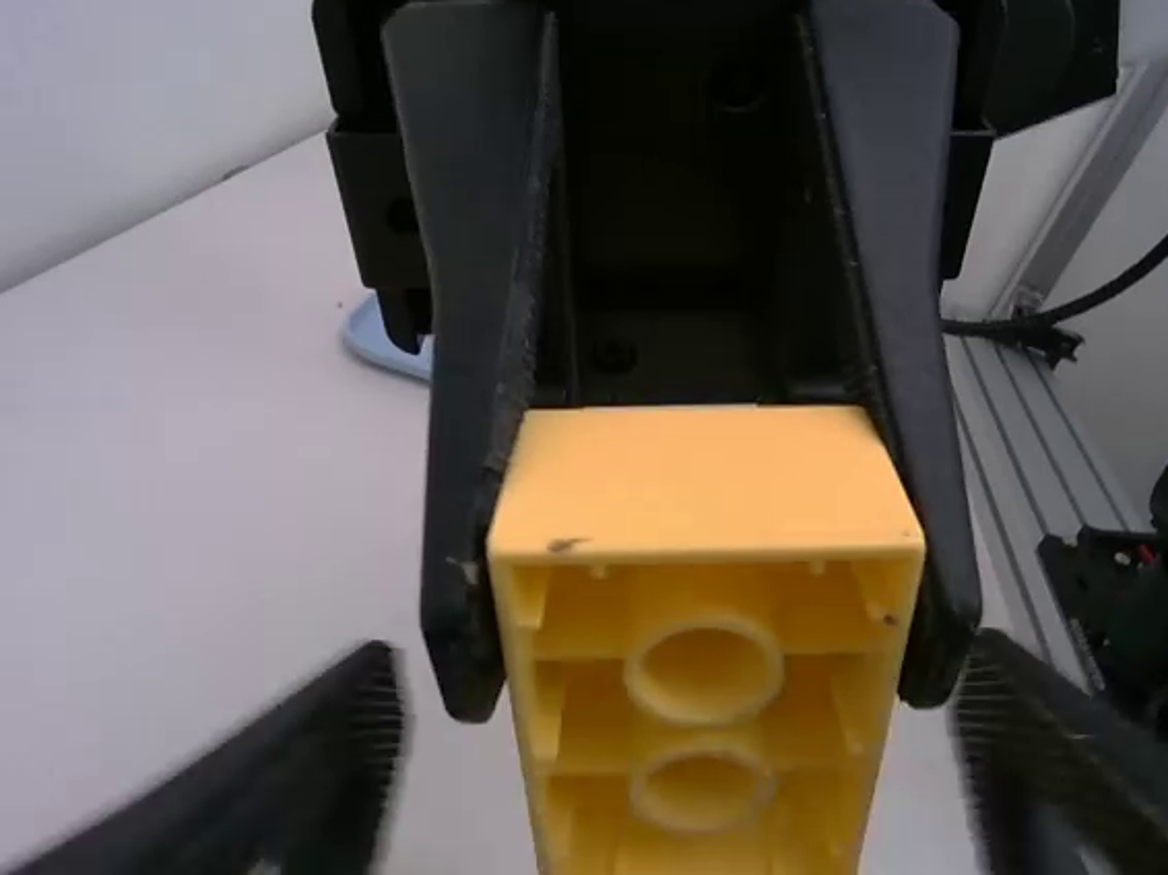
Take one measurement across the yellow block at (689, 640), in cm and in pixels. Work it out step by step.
Real size ≈ 3.3 cm
Edges: (502, 640), (906, 640)
Size in pixels = 906 - 502 = 404 px
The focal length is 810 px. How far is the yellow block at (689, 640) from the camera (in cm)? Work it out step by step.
Distance from the camera = focal length · real size / size in pixels = 810 · 3.3 / 404 = 6.6 cm
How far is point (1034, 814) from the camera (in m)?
0.078
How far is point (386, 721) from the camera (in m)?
0.088
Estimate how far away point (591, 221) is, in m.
0.122
